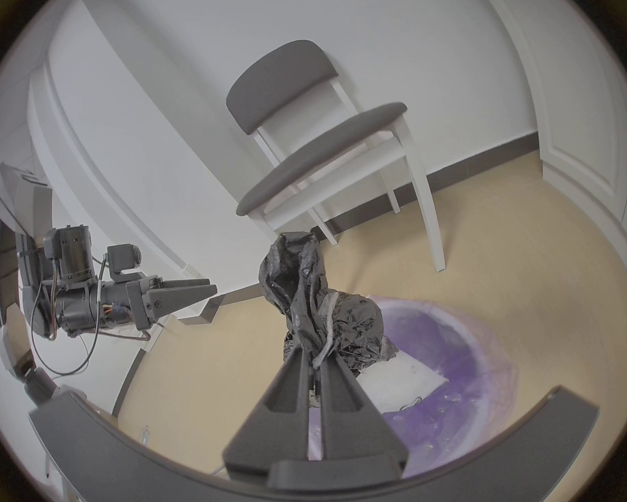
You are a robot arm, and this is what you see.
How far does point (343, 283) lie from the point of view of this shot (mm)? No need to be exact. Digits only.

643

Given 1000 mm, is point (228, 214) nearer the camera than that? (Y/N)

Y

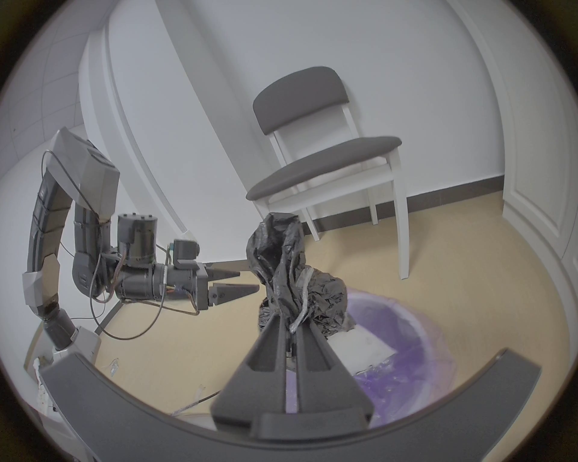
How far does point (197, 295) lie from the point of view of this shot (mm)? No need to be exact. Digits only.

180

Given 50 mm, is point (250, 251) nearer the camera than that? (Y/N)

N

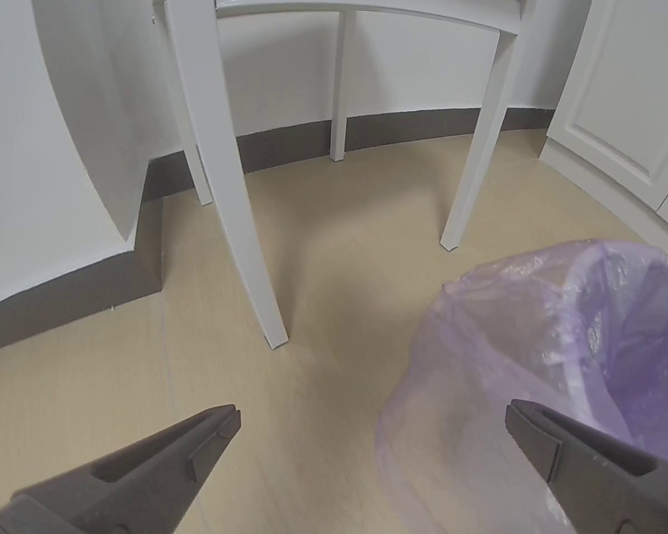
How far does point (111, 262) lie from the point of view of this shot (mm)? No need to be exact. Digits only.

356

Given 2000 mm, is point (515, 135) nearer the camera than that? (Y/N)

Y

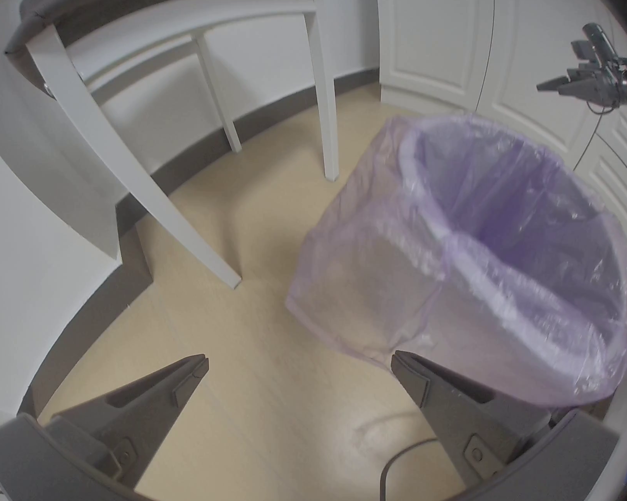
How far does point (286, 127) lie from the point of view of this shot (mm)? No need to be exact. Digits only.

670

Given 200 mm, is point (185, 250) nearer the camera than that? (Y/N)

N

